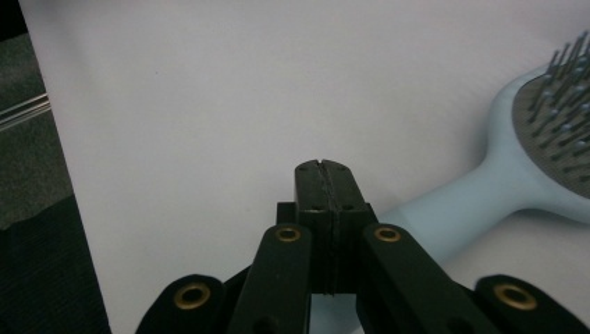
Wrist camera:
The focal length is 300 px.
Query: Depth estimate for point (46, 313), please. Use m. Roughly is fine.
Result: It's 0.20 m away.
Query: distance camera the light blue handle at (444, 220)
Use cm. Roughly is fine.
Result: Close to 11 cm.
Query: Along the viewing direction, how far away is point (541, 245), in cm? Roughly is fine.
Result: I'd estimate 12 cm.
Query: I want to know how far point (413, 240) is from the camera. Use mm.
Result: Depth: 71 mm.
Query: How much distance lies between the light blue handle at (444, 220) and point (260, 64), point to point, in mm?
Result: Roughly 129 mm in a straight line.
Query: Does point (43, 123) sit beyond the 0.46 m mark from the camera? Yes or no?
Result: Yes
